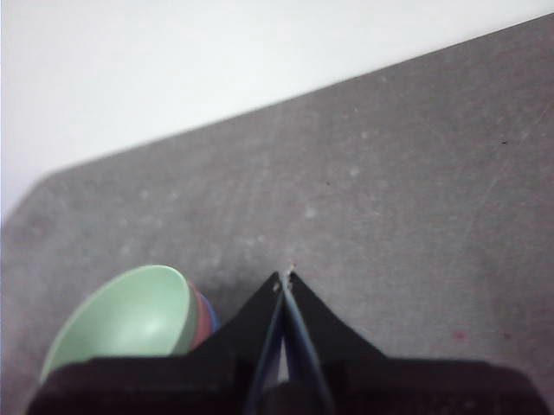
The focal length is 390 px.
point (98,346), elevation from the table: 0.067m
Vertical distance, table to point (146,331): 0.031m
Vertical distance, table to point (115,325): 0.064m
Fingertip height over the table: 0.254m
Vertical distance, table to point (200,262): 0.000m
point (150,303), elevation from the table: 0.054m
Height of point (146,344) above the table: 0.025m
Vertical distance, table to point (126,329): 0.050m
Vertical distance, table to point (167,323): 0.025m
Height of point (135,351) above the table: 0.031m
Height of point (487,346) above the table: 0.000m
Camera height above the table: 0.356m
